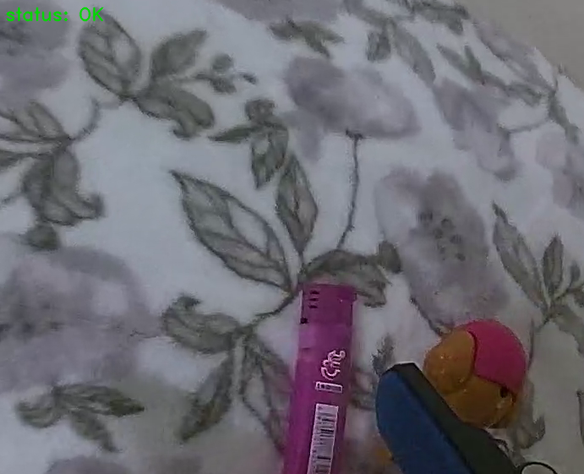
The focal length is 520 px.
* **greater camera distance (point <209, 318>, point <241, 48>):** point <241, 48>
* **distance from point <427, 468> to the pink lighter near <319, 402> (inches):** 2.8
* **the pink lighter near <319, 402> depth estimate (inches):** 6.4
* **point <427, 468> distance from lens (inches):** 3.7
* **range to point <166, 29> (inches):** 8.5
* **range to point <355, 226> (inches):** 8.2
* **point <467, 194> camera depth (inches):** 9.4
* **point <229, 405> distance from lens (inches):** 6.4
